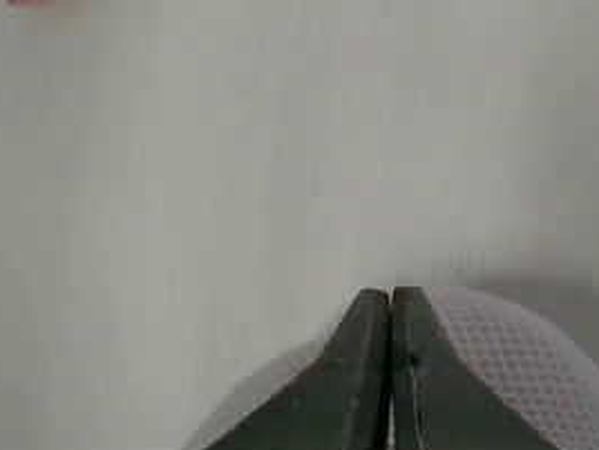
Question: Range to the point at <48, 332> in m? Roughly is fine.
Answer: 0.51

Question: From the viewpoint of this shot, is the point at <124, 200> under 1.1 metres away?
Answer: Yes.

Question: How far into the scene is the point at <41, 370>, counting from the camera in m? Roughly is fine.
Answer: 0.52

